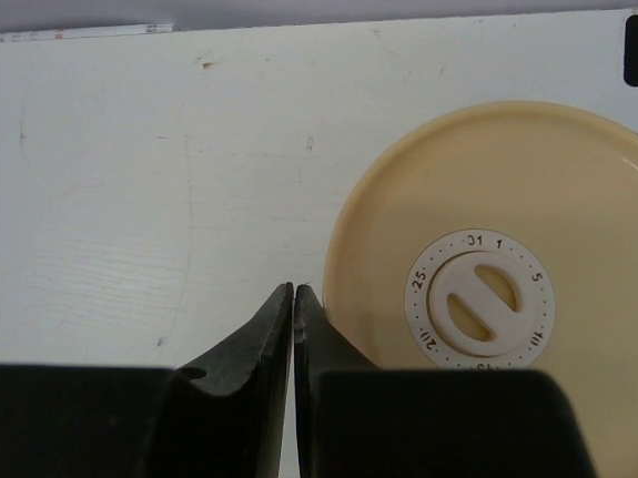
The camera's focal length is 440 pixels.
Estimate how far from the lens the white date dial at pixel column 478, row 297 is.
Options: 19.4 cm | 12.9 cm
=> 12.9 cm
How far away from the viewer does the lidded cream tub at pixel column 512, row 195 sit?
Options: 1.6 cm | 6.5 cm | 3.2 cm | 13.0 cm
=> 13.0 cm
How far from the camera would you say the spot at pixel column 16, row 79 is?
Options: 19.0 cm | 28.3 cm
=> 28.3 cm
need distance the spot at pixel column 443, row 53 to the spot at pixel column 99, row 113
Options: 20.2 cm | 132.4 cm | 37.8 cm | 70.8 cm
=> 20.2 cm
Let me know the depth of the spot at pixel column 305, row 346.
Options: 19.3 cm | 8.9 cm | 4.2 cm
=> 8.9 cm
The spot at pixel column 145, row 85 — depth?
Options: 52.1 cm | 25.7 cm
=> 25.7 cm
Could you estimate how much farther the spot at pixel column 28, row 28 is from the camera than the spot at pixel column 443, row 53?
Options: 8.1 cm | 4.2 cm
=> 8.1 cm
